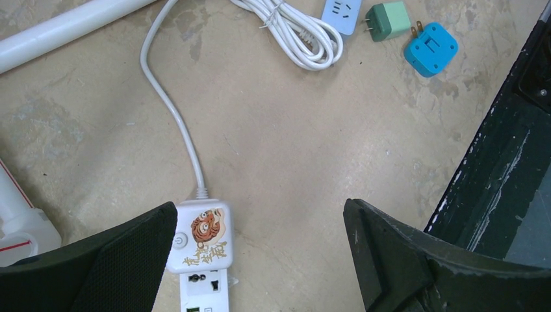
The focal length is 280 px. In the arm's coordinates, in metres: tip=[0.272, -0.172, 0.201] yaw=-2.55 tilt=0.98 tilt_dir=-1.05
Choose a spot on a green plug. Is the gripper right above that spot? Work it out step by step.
Green plug: at (387, 19)
Going straight down, the gripper lands at: (253, 200)
Error right in the image ≈ 0.165 m
Error up in the image ≈ 0.231 m
Image right, in the arm's axes = (cos(yaw), sin(yaw)) = (cos(-2.55), sin(-2.55)) = (-0.830, -0.558)
Image up, in the arm's axes = (-sin(yaw), cos(yaw)) = (0.558, -0.830)
Move = error right × image right + error up × image up = 0.165 × (-0.830, -0.558) + 0.231 × (0.558, -0.830) = (-0.008, -0.284) m
New position = tip + move = (0.272, -0.172) + (-0.008, -0.284) = (0.264, -0.456) m
Length of the move = √((-0.008)² + (-0.284)²) = 0.284 m
Lined up (within 0.02 m)? 0.284 ≥ 0.02, so no
